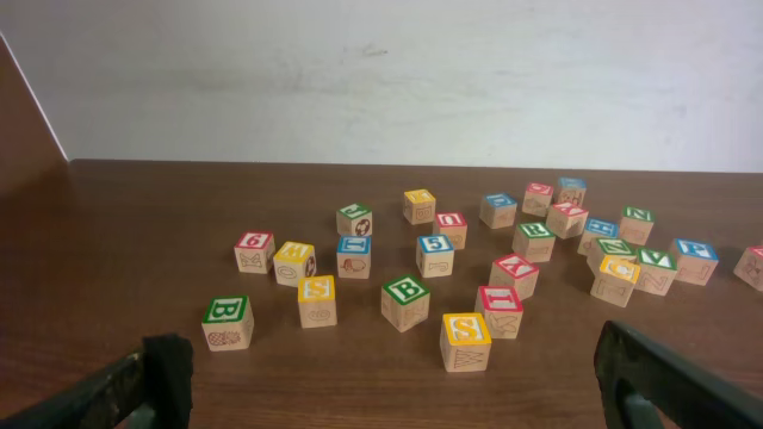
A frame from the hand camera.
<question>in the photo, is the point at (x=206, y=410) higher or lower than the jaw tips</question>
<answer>The point at (x=206, y=410) is lower in the photo.</answer>
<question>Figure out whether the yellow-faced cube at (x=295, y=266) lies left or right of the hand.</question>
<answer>Left, no doubt.</answer>
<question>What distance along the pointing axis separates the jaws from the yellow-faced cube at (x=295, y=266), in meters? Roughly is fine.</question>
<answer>About 0.23 m.</answer>
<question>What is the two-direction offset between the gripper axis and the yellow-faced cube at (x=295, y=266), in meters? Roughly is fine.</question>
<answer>It's 0.08 m left and 0.13 m down in the gripper's frame.</answer>
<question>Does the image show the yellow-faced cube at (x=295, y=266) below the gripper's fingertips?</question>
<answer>No.</answer>
